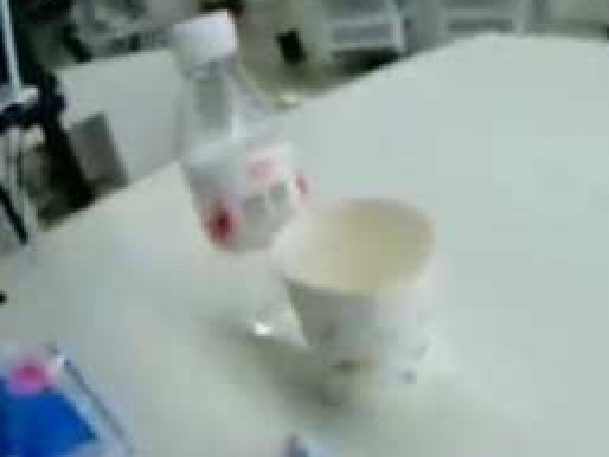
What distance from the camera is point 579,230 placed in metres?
0.315

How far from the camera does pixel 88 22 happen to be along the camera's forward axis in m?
4.684

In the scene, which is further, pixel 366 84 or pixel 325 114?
pixel 366 84

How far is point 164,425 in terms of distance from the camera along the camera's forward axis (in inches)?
9.47

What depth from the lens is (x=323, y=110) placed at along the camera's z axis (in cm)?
65.9

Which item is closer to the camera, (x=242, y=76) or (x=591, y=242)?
(x=242, y=76)

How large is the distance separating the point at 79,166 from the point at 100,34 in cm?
484.1

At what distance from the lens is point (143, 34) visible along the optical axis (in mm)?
4916

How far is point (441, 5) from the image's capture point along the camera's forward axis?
2573mm

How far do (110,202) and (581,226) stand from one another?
46.8cm

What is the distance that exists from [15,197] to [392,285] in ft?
5.501

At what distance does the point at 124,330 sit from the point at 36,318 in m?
0.097

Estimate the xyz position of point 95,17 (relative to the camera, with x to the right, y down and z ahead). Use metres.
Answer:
(-2.148, -2.287, 4.696)

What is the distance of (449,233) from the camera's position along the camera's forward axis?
0.346 metres

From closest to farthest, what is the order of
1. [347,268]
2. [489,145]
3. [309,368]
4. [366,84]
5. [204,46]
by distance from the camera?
[347,268], [204,46], [309,368], [489,145], [366,84]

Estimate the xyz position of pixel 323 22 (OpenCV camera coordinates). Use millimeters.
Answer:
(134, -1238, 2854)

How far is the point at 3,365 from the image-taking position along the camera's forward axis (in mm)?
298

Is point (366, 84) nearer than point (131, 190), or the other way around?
point (131, 190)

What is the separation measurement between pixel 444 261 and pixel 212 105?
7.08 inches

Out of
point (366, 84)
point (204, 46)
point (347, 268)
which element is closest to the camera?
point (347, 268)

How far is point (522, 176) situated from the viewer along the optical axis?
398 mm

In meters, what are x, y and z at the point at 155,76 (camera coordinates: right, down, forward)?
(-0.576, -0.607, 1.866)

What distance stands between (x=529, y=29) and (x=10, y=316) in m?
2.867
